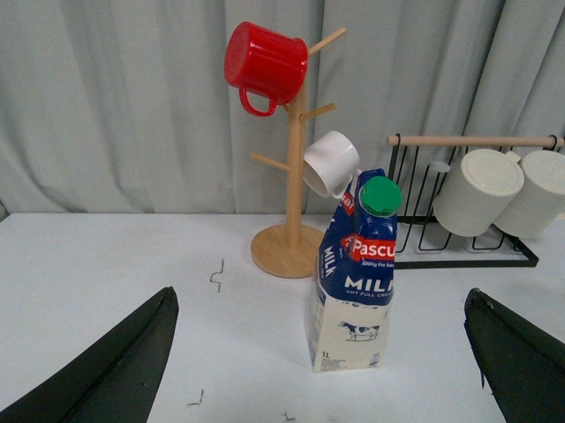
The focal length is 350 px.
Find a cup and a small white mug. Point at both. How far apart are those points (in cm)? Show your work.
Cup: pixel (266, 62), depth ≈ 35.8 cm
Small white mug: pixel (540, 202), depth ≈ 43.3 cm
Gap in the image plane ≈ 36.5 cm
Depth gap = 43.3 - 35.8 = 7.5 cm
Distance = √(gap in the image plane² + depth gap²) = √(36.5² + 7.5²) = 37.3 cm
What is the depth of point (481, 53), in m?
0.482
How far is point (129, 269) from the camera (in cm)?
50.7
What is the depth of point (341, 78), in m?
0.477
